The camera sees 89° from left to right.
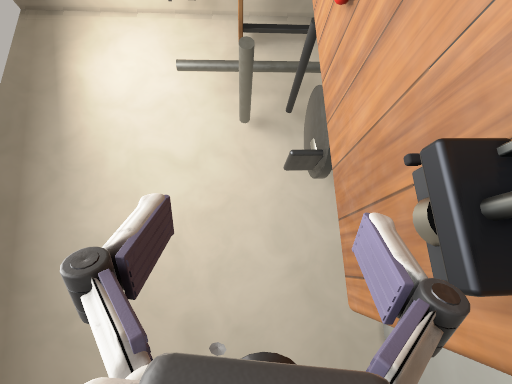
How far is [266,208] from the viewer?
2027 mm

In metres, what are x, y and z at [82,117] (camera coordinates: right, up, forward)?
(-1.435, 0.616, 2.149)

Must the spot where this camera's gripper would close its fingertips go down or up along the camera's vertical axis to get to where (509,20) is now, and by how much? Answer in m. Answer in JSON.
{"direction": "up", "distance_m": 0.154}

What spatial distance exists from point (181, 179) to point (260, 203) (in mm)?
652

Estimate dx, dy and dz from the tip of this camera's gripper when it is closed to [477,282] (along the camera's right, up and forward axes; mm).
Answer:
(134, -41, 26)

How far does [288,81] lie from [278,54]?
30.7cm

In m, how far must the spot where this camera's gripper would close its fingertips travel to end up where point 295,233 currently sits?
1.898

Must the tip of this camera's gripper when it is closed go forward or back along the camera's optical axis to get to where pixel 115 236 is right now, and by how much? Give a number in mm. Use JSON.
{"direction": "back", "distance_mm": 34}

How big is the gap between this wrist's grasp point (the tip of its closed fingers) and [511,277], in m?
0.163

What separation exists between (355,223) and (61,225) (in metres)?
2.154

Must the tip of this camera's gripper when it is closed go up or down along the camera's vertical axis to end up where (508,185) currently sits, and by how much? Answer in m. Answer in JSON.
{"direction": "up", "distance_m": 0.020}

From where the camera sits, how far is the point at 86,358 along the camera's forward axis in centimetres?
168.8

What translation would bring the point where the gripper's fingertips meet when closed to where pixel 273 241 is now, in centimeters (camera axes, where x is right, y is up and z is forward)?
(12.8, -35.8, 182.5)

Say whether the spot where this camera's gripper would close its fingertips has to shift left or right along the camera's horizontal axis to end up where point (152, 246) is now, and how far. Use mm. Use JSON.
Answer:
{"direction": "left", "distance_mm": 50}

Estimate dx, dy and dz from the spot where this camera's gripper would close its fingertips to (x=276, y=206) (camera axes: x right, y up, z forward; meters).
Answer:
(0.156, -0.098, 1.900)

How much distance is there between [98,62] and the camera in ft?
7.550

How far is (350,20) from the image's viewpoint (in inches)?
19.80

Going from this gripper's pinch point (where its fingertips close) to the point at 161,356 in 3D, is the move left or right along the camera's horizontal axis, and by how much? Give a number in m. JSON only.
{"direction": "left", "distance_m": 0.016}

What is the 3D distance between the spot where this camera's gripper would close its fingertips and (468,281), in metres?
0.140

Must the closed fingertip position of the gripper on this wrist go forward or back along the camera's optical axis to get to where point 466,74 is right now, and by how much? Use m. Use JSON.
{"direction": "forward", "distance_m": 0.114}
